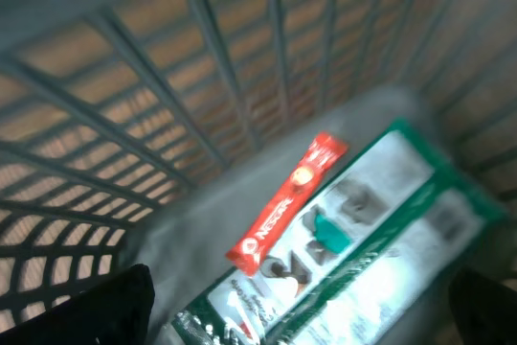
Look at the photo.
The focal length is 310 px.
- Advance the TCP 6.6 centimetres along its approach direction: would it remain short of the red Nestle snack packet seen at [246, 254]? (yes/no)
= yes
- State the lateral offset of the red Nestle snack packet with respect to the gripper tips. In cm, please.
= left 4.9
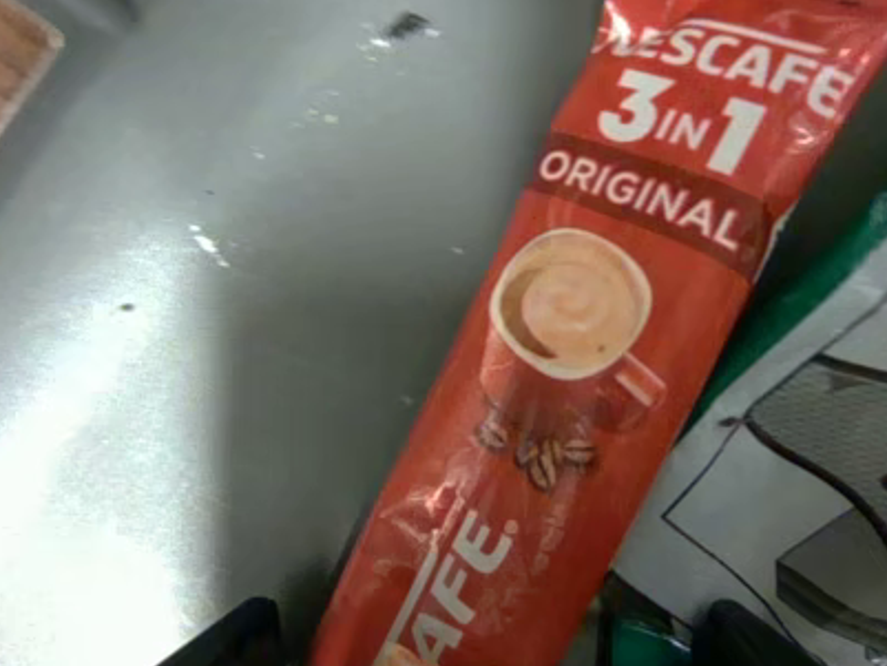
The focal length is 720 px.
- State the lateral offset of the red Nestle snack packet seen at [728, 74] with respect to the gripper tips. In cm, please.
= right 2.7
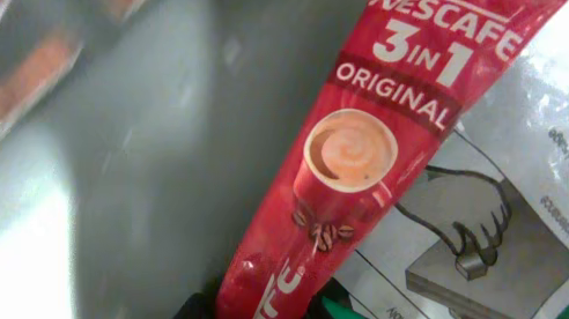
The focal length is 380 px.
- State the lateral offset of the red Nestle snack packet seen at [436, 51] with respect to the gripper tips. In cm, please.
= right 3.5
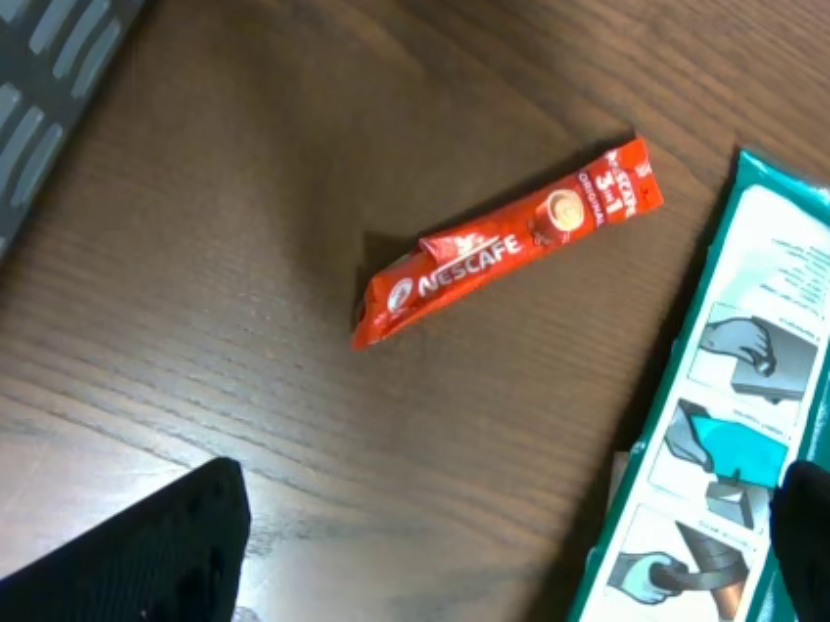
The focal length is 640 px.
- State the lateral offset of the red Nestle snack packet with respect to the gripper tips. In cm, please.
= left 1.6
